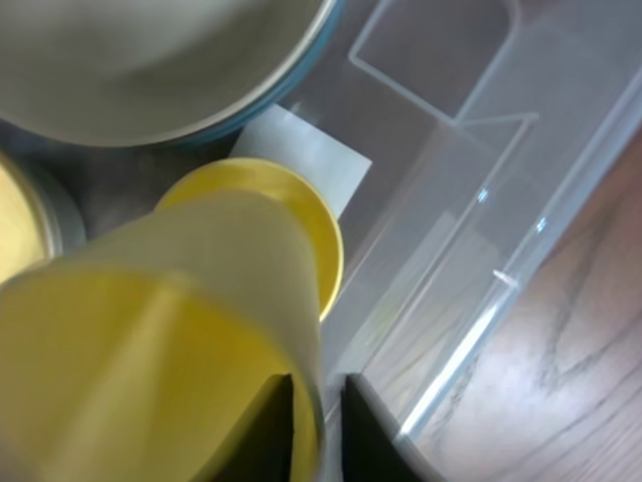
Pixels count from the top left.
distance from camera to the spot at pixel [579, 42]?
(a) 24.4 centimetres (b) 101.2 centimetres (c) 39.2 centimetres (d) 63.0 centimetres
a
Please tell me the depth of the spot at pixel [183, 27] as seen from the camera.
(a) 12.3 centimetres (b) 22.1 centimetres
b
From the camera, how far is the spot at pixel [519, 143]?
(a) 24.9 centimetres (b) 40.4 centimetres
a
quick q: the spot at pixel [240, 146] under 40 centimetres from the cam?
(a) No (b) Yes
b
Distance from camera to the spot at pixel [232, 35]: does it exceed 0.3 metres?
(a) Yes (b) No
b
